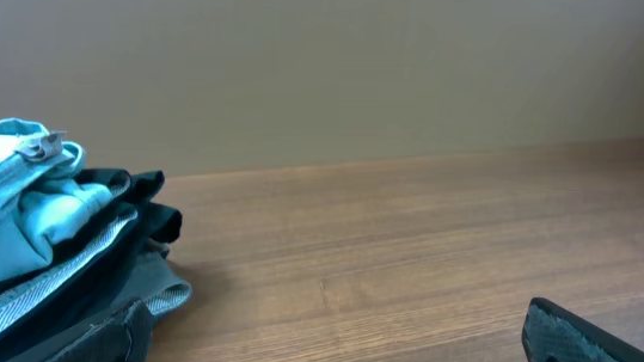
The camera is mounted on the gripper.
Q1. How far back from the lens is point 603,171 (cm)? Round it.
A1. 61 cm

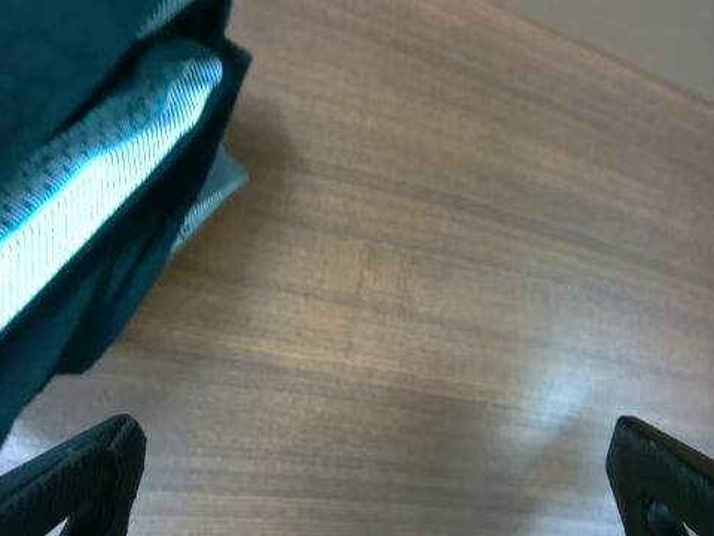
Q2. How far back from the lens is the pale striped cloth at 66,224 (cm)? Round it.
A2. 19 cm

